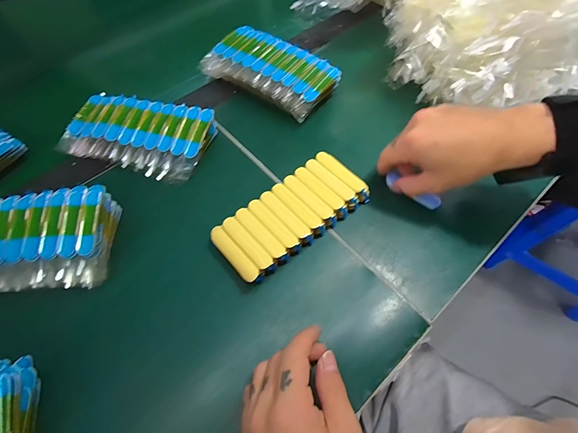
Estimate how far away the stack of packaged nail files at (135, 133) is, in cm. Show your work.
Edge pixels: (67, 124), (208, 146)
Physical span: about 15.9 cm
Span in pixels = sqrt((208 - 67)^2 + (146 - 124)^2) = 143 px
Focal length: about 330 px
Distance = focal length * physical span / span in pixels = 330 * 15.9 / 143 = 36.7 cm
